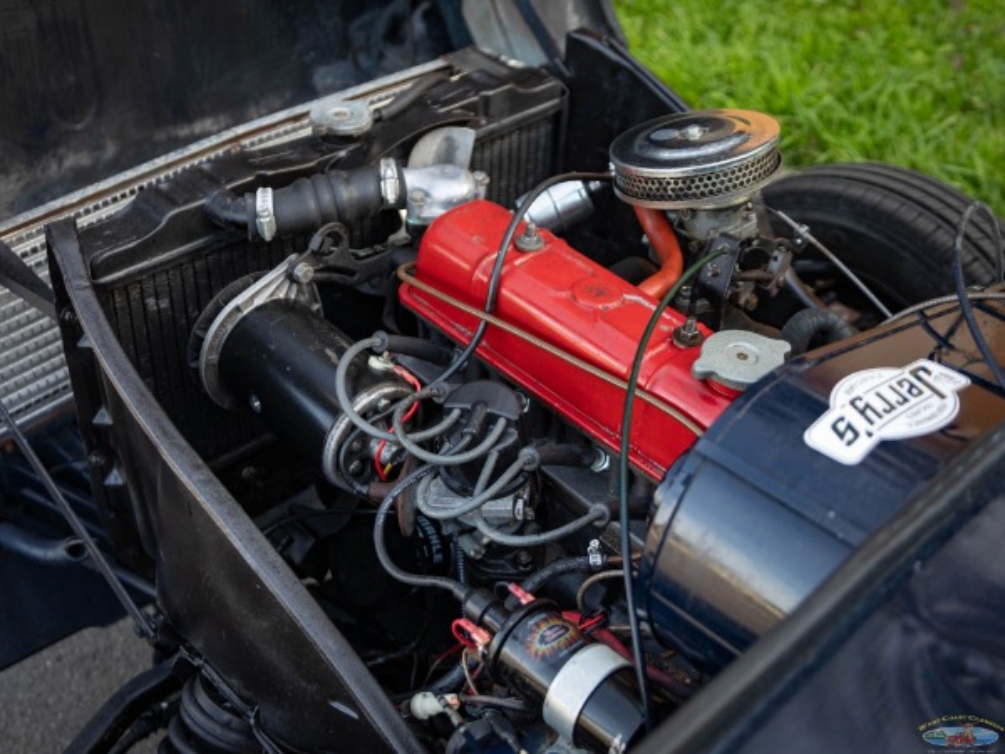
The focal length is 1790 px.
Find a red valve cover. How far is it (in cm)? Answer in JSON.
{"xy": [568, 325], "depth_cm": 178.2}
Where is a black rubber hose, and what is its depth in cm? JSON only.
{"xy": [305, 201], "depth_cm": 190.1}
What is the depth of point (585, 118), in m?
2.26
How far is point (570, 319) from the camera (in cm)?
178.6
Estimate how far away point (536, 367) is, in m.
1.82
